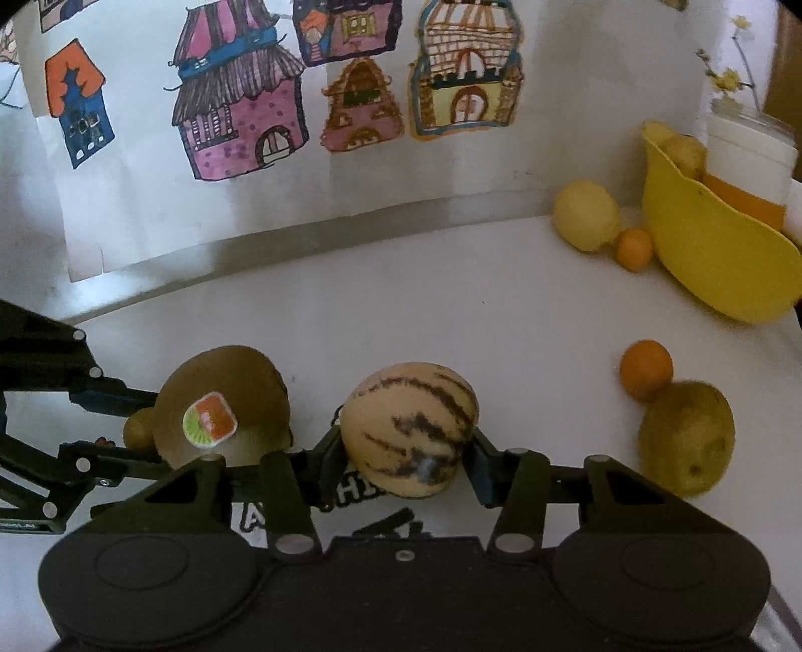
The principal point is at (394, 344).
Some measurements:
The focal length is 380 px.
### in camera coordinates (x right, y down, z forward), what is the position of the striped melon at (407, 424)? use cm.
(0.1, 2.3, 11.0)

